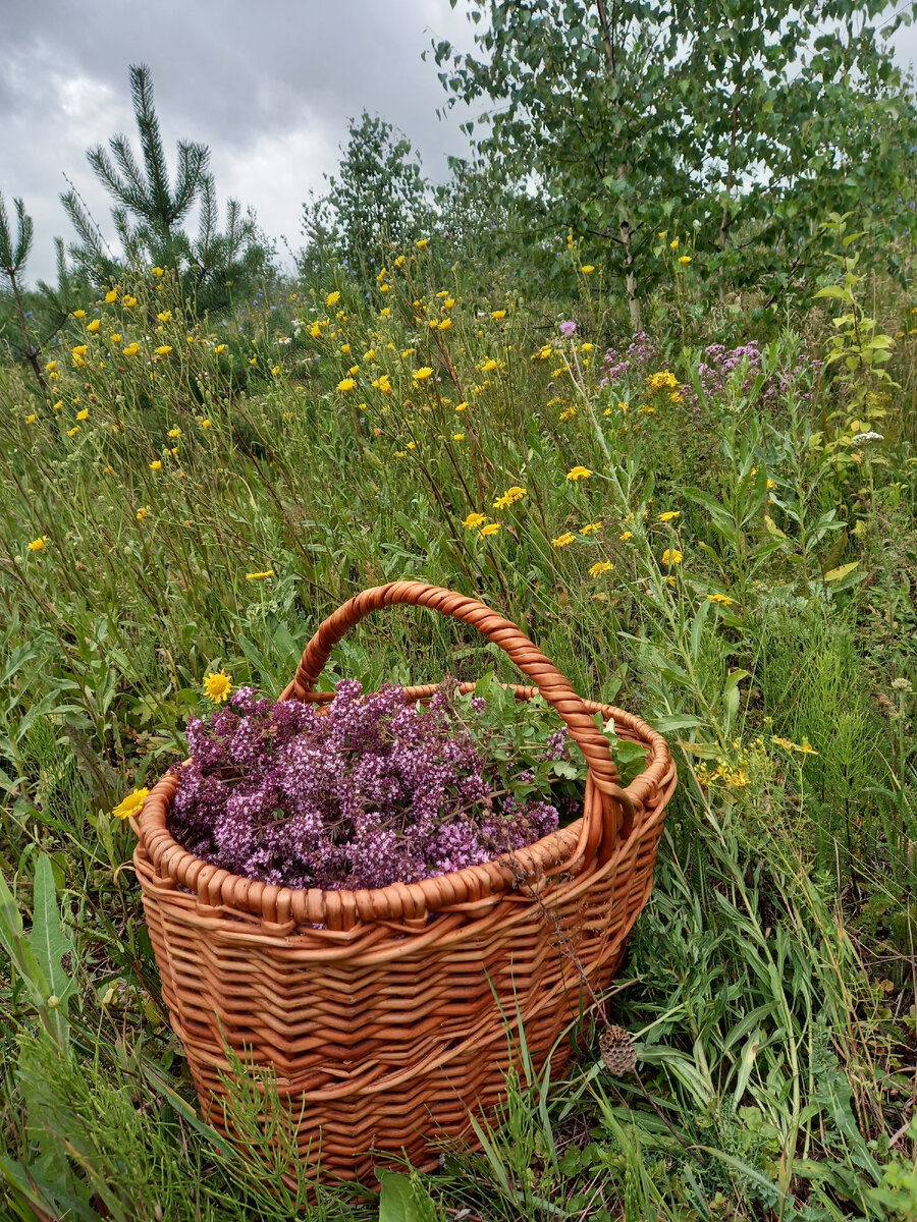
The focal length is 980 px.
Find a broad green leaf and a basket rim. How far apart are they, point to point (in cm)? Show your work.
Broad green leaf: at (49, 931), depth ≈ 70.5 cm
Basket rim: at (397, 896), depth ≈ 65.7 cm
Gap across the image ≈ 25.6 cm
Depth gap = 70.5 - 65.7 = 4.8 cm
Distance = sqrt(gap across the image^2 + depth gap^2) = sqrt(25.6^2 + 4.8^2) = 26.0 cm
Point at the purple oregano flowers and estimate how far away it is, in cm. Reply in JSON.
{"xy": [356, 789], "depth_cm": 78.9}
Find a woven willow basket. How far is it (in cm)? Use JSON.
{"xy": [402, 948], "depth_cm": 65.6}
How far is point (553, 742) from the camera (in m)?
0.85
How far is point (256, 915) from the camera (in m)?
0.68
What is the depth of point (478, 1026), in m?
0.71
